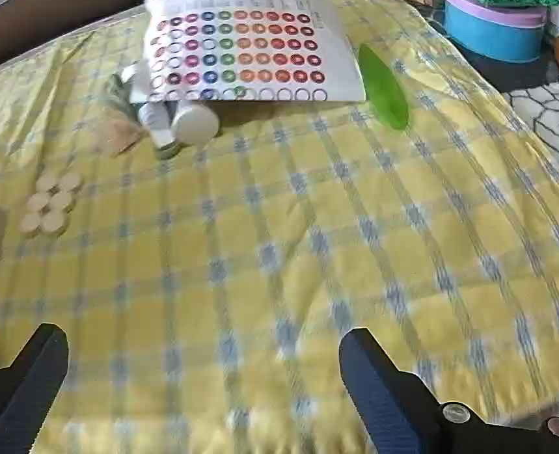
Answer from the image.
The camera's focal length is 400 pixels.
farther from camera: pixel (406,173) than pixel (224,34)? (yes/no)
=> No
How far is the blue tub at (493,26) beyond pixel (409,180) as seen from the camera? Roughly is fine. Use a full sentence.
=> The extra depth of the blue tub at (493,26) over pixel (409,180) is 2 in.
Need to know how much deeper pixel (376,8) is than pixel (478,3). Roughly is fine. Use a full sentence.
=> Pixel (376,8) is farther from the camera than pixel (478,3) by 3 in.
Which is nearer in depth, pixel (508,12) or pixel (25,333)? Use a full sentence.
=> In the depth comparison of pixel (508,12) and pixel (25,333), the closer one is pixel (25,333).
